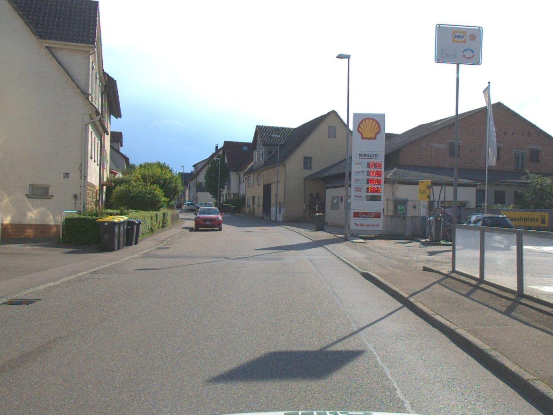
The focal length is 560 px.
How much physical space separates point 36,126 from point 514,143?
39.1m

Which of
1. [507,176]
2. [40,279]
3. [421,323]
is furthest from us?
[507,176]

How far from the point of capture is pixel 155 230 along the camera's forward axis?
28632mm

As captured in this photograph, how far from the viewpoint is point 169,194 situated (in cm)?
3677

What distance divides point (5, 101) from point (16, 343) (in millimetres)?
18964

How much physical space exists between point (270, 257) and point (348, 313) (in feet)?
33.0

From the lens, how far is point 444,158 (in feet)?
151

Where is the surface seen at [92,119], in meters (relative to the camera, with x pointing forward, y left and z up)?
(24.35, 7.89, 3.63)

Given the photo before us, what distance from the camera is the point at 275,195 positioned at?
2365 inches

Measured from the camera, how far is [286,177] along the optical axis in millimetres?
56169

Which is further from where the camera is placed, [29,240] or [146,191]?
[146,191]

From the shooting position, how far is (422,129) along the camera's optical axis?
55.3 m

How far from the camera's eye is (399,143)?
48.7 m

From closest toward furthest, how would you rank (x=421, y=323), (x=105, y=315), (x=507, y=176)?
(x=421, y=323), (x=105, y=315), (x=507, y=176)

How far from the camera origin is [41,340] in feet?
21.6

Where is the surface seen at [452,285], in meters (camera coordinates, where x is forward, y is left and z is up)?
(10.29, -3.28, -1.38)

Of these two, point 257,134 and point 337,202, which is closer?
point 337,202

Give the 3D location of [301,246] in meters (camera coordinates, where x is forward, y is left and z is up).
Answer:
(22.75, -1.02, -1.52)

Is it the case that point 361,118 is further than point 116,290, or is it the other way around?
point 361,118

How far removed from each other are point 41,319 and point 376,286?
615 centimetres

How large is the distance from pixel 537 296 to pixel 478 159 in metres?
41.0

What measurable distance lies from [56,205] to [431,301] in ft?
61.3

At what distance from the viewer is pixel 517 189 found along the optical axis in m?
39.5
